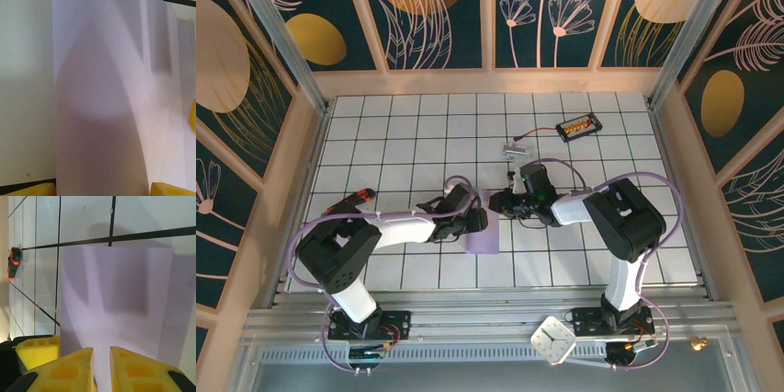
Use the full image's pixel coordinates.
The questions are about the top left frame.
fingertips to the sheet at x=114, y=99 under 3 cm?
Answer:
No.
